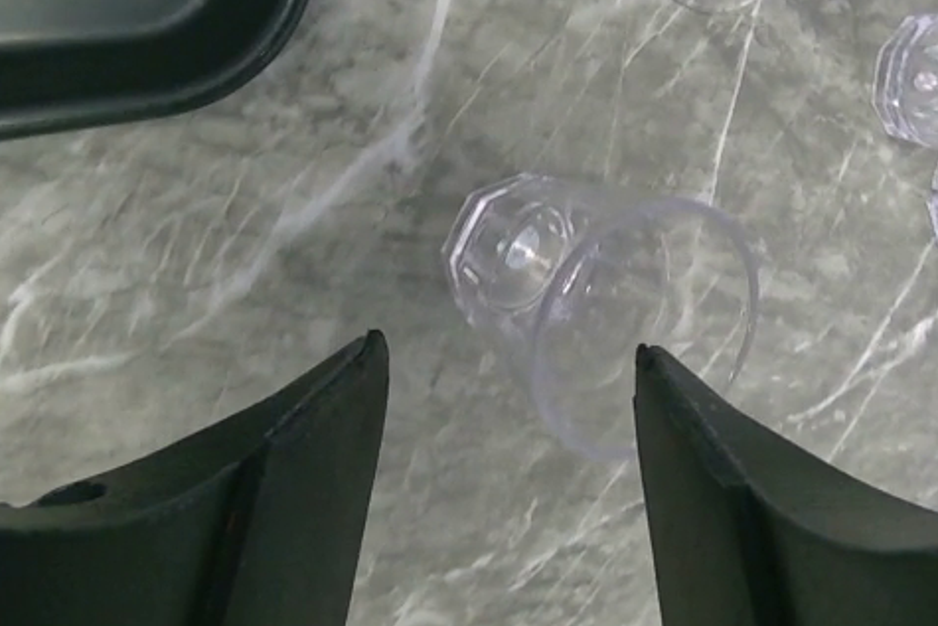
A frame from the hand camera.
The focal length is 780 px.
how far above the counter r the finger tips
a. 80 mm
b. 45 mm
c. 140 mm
a.
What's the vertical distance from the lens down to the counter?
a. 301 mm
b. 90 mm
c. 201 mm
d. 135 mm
c.
